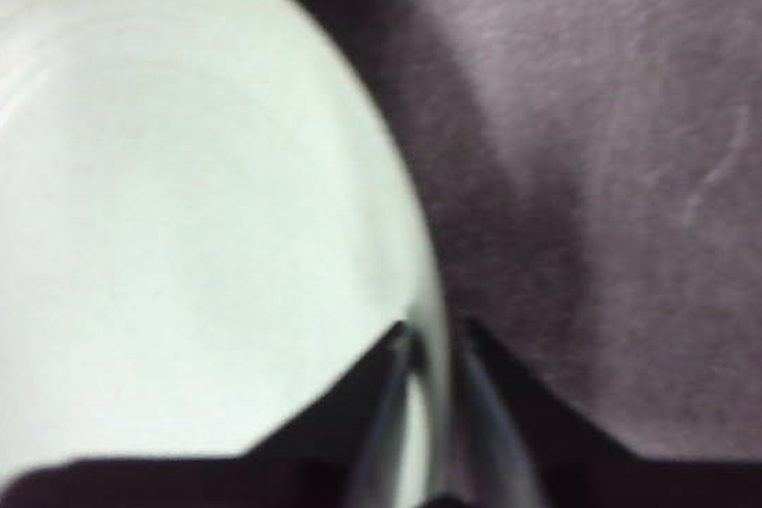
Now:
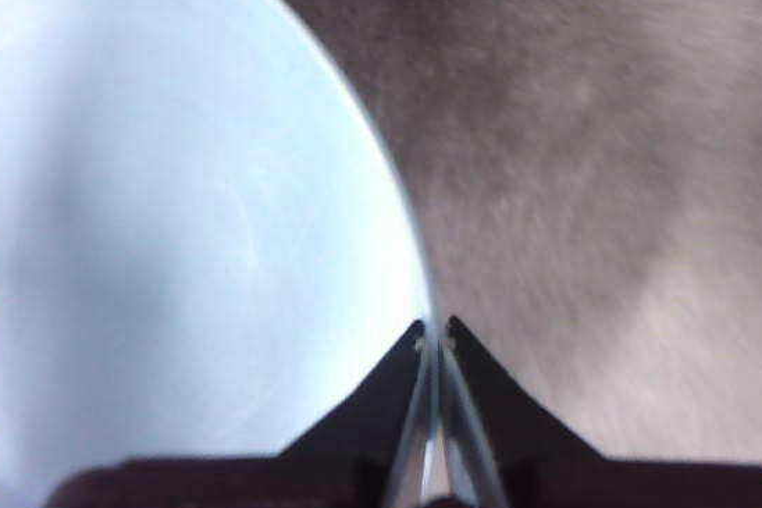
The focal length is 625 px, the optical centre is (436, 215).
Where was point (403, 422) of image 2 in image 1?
on the gripper
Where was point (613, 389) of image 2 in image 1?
hidden
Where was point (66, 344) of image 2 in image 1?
out of view
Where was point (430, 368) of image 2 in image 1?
on the gripper
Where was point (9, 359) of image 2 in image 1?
out of view
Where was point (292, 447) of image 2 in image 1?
on the gripper
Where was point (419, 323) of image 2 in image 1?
on the gripper
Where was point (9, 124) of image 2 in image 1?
out of view
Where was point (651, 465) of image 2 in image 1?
on the gripper
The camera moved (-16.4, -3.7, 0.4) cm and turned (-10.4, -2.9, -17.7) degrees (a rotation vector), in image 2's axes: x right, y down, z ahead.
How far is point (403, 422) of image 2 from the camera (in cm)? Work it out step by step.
Match in image 1: it moves with the camera, so can't triangulate
Depth: about 8.8 cm
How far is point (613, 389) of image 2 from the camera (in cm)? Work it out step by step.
Match in image 1: hidden, so can't triangulate
Depth: about 20.1 cm
